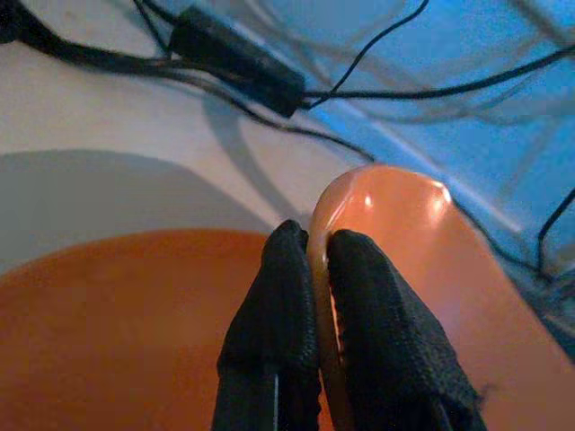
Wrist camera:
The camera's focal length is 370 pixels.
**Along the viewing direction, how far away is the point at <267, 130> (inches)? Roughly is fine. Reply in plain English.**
In this image, the depth of the point at <267, 130> is roughly 13 inches.

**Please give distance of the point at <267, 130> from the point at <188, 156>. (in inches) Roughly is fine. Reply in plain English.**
The point at <267, 130> and the point at <188, 156> are 4 inches apart.

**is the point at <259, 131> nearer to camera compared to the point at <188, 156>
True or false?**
False.

